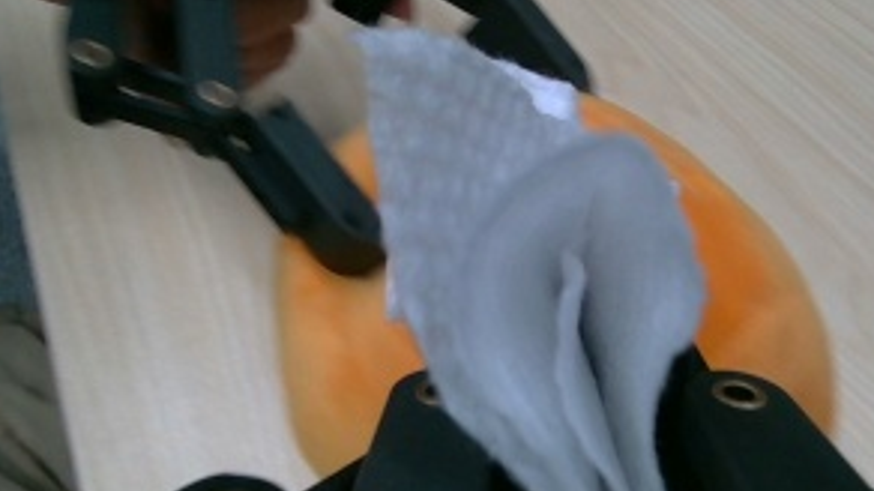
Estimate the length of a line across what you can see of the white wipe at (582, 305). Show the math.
Actual span ~ 3.6 cm
Edge pixels: (407, 325), (705, 292)
Apparent span = sqrt((705 - 407)**2 + (325 - 292)**2) = 300 px
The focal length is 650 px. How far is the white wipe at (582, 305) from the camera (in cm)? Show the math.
Depth = focal length * actual span / apparent span = 650 * 3.6 / 300 = 7.8 cm
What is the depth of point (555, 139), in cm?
7.9
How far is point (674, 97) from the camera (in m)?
0.283
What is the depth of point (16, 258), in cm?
103.5
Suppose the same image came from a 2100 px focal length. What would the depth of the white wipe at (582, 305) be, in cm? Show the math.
Depth = focal length * actual span / apparent span = 2100 * 3.6 / 300 = 25.2 cm
